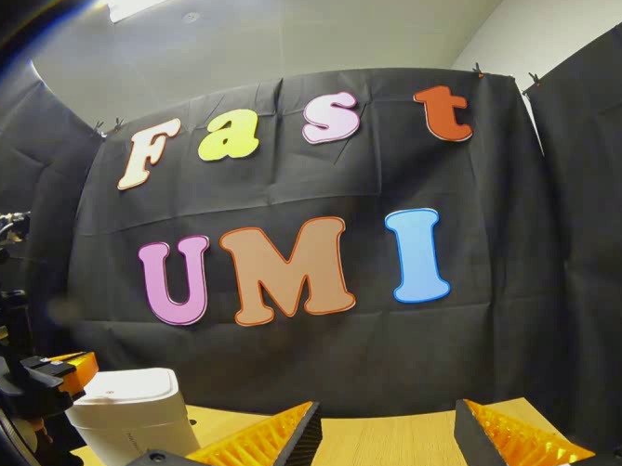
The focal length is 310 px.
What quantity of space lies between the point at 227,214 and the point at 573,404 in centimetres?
127.1

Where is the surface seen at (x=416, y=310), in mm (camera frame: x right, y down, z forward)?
(269, 220, 722)

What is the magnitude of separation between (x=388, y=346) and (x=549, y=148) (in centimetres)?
95.7

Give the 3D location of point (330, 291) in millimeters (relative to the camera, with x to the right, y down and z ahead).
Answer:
(49, 170, 773)

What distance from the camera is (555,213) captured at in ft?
2.454

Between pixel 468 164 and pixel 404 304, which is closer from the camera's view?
pixel 404 304

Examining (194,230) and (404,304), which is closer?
(404,304)

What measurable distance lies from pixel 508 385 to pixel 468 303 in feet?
0.998

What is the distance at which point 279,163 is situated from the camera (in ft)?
3.057

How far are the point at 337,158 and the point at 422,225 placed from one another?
0.336 meters

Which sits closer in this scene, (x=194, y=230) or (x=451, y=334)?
(x=451, y=334)

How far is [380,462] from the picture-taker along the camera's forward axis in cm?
42.7

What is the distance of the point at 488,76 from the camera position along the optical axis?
3.213ft

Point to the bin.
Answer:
(134, 413)

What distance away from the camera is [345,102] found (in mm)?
984

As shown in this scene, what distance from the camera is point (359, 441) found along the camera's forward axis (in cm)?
53.7

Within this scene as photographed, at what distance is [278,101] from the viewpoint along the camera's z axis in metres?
1.042

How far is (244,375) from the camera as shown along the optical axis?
30.72 inches
